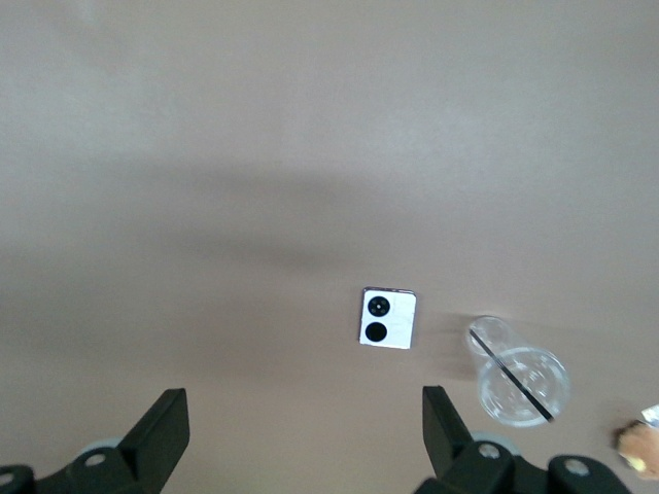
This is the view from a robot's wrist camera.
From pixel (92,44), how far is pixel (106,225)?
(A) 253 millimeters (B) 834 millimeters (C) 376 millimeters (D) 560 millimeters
(A) 253 millimeters
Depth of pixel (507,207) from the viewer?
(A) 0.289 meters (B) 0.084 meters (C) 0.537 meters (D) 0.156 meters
(C) 0.537 meters
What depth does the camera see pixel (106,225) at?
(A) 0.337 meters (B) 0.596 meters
(B) 0.596 meters
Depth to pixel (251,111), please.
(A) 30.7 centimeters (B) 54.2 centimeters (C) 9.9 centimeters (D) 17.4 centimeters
(B) 54.2 centimeters
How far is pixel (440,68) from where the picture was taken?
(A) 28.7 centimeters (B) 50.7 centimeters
(B) 50.7 centimeters
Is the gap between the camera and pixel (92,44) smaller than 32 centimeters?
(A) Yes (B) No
(B) No
